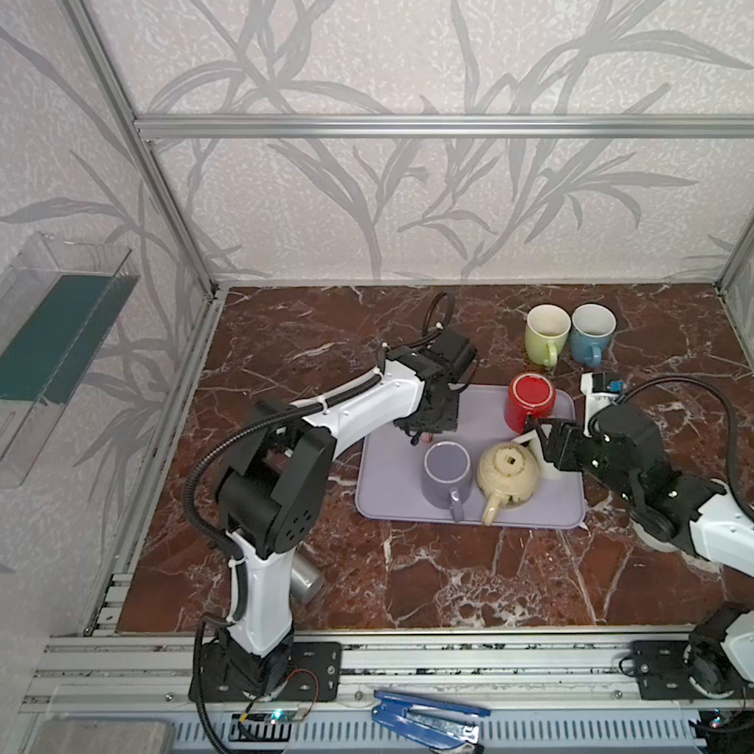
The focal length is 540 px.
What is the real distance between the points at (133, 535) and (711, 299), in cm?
123.7
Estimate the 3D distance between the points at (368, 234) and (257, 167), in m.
0.261
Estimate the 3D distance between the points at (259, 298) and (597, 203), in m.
0.766
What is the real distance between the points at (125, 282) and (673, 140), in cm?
96.3
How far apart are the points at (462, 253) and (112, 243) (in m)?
0.680
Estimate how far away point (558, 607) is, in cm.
81.1
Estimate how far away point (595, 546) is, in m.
0.870
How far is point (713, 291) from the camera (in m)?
1.249
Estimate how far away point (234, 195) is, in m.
1.097
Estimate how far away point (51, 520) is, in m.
0.794
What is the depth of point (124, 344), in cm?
97.2
